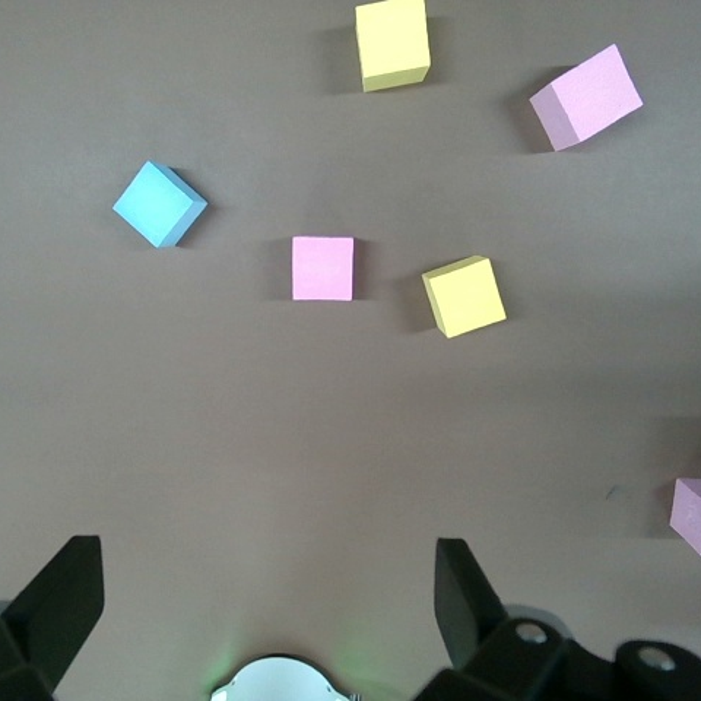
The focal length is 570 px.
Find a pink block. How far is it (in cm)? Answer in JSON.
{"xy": [323, 262], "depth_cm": 56.0}
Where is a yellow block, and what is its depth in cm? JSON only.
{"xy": [392, 25], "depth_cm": 50.3}
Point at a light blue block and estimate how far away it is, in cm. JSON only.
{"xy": [158, 203], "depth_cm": 55.9}
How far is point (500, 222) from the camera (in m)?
0.595
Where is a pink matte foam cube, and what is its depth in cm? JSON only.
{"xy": [596, 94], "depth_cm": 50.1}
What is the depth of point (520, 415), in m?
0.641
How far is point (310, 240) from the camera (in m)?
0.556
